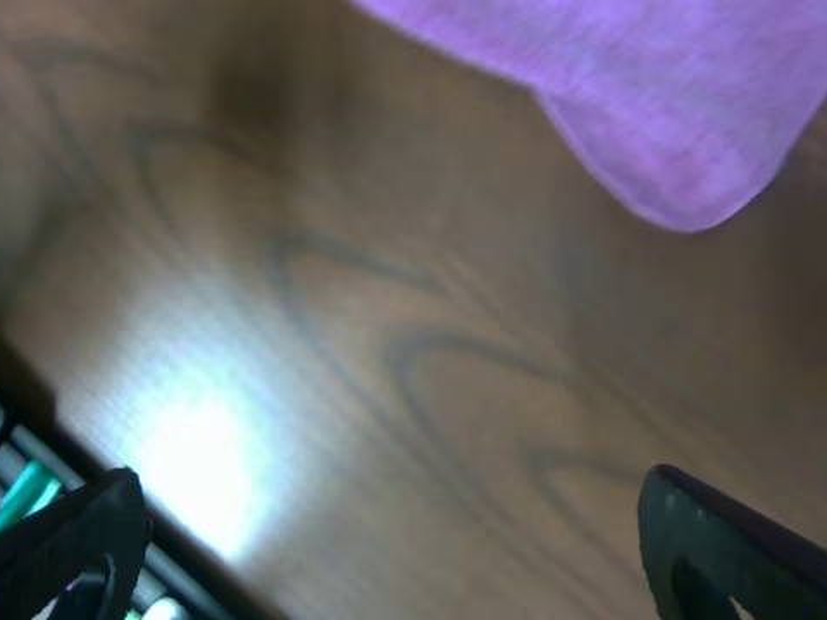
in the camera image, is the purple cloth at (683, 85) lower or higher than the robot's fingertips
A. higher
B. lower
A

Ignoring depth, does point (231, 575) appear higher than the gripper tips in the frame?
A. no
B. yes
A

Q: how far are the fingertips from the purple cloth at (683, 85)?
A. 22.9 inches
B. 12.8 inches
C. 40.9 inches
B

